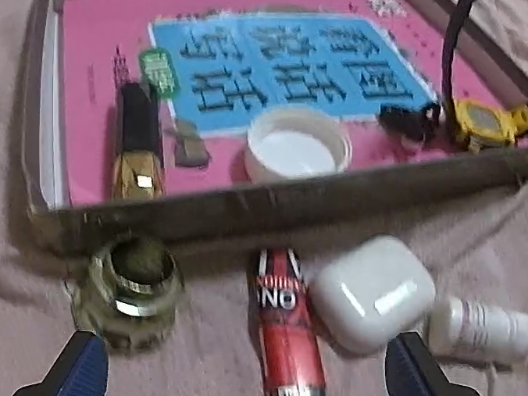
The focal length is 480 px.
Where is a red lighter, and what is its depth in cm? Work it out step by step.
Location: (288, 341)
Opposite edges: (257, 343), (315, 333)
Size in pixels = sqrt((315 - 257)**2 + (343 - 333)**2) = 59 px
Real size ~ 2.4 cm
Depth = focal length * real size / size in pixels = 480 * 2.4 / 59 = 19.5 cm
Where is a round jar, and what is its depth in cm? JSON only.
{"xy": [134, 294], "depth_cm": 16.7}
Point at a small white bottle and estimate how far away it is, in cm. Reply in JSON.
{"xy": [482, 330], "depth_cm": 18.8}
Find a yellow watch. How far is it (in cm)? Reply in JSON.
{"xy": [482, 126], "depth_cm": 25.6}
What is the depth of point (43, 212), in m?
0.167
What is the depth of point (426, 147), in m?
0.261
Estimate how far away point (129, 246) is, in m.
0.177
